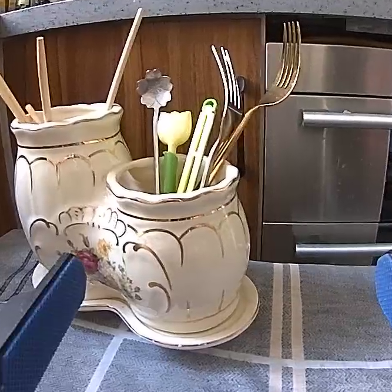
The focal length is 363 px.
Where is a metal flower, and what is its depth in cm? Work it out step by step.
Position in the image: (154, 92)
Opposite edges: (153, 108), (155, 68)
Span in pixels = √((155 - 153)² + (108 - 68)²) = 40 px
Real span ≈ 3.0 cm
Distance from the camera = focal length × real span / span in pixels = 363 × 3.0 / 40 = 27.2 cm
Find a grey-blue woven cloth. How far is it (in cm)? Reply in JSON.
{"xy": [291, 389], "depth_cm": 18.6}
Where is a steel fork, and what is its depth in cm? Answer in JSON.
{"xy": [232, 101], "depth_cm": 23.4}
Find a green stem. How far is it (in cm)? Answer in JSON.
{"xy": [170, 174], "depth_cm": 24.2}
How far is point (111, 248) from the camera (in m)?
0.203
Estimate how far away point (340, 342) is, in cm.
22.2
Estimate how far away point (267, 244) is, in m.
0.601
